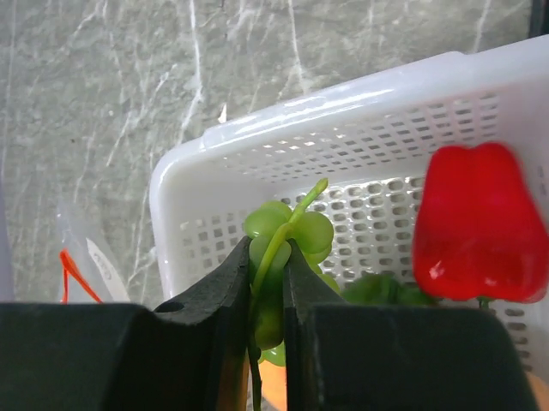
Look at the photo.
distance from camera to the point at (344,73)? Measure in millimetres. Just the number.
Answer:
263
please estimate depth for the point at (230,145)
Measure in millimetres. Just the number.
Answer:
190
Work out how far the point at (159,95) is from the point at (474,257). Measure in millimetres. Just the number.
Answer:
337
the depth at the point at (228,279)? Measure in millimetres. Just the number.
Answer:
96
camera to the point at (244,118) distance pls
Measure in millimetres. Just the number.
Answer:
191
